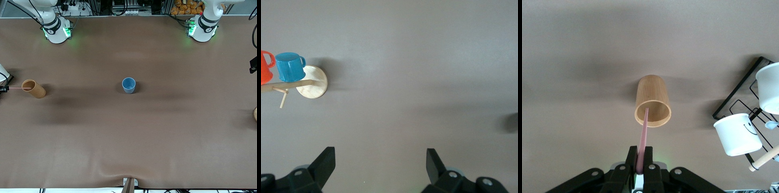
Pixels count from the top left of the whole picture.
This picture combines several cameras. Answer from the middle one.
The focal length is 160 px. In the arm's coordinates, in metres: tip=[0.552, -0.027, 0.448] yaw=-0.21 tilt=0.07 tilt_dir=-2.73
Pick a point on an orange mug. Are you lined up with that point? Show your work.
Orange mug: pixel (265, 66)
Going straight down, the gripper lands at: (394, 99)
Gap right in the picture ≈ -0.288 m
Gap up in the picture ≈ 0.118 m
Picture right, in the arm's axes = (cos(yaw), sin(yaw)) = (cos(-0.21), sin(-0.21)) = (0.978, -0.208)
Picture up, in the arm's axes = (-sin(yaw), cos(yaw)) = (0.208, 0.978)
Move = gap right × picture right + gap up × picture up = -0.288 × (0.978, -0.208) + 0.118 × (0.208, 0.978) = (-0.257, 0.175) m
New position = tip + move = (0.552, -0.027) + (-0.257, 0.175) = (0.295, 0.148) m
Length of the move = √((-0.257)² + 0.175²) = 0.311 m
Lined up (within 0.02 m)? 0.311 ≥ 0.02, so no
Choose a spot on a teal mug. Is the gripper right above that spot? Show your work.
Teal mug: pixel (291, 66)
Going straight down, the gripper lands at: (394, 99)
Gap right in the picture ≈ -0.298 m
Gap up in the picture ≈ 0.124 m
Picture right, in the arm's axes = (cos(yaw), sin(yaw)) = (cos(-0.21), sin(-0.21)) = (0.978, -0.208)
Picture up, in the arm's axes = (-sin(yaw), cos(yaw)) = (0.208, 0.978)
Move = gap right × picture right + gap up × picture up = -0.298 × (0.978, -0.208) + 0.124 × (0.208, 0.978) = (-0.266, 0.183) m
New position = tip + move = (0.552, -0.027) + (-0.266, 0.183) = (0.286, 0.156) m
Length of the move = √((-0.266)² + 0.183²) = 0.323 m
Lined up (within 0.02 m)? 0.323 ≥ 0.02, so no
